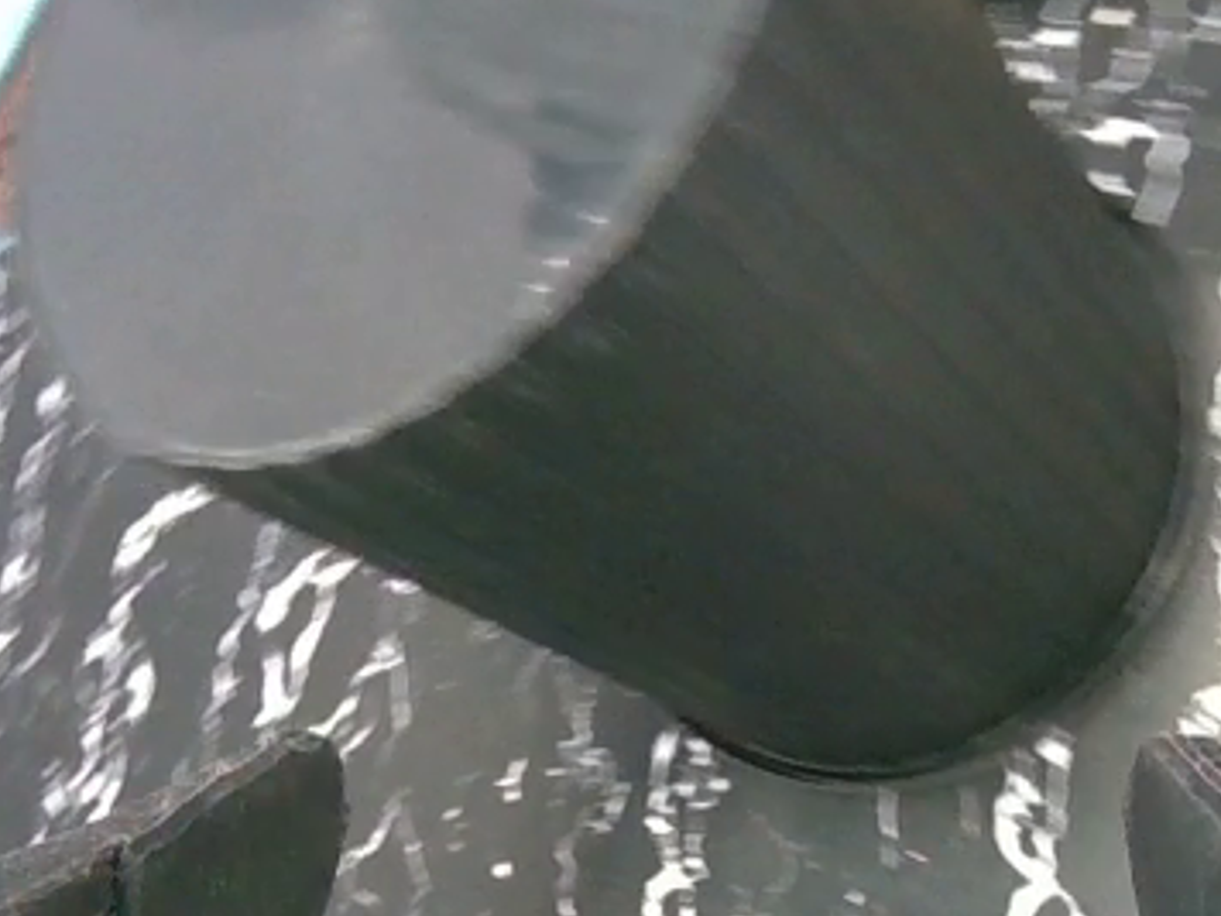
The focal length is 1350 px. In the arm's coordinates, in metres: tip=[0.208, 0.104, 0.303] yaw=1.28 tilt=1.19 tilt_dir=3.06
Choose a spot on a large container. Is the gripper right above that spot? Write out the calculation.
Large container: at (540, 190)
Going straight down, the gripper lands at: (1204, 886)
Gap right in the picture ≈ -0.047 m
Gap up in the picture ≈ 0.095 m
Picture right, in the arm's axes = (cos(yaw), sin(yaw)) = (cos(1.28), sin(1.28)) = (0.287, 0.958)
Picture up, in the arm's axes = (-sin(yaw), cos(yaw)) = (-0.958, 0.287)
Move = gap right × picture right + gap up × picture up = -0.047 × (0.287, 0.958) + 0.095 × (-0.958, 0.287) = (-0.104, -0.018) m
New position = tip + move = (0.208, 0.104) + (-0.104, -0.018) = (0.104, 0.086) m
Length of the move = √((-0.104)² + (-0.018)²) = 0.106 m
Lined up (within 0.02 m)? 0.106 ≥ 0.02, so no
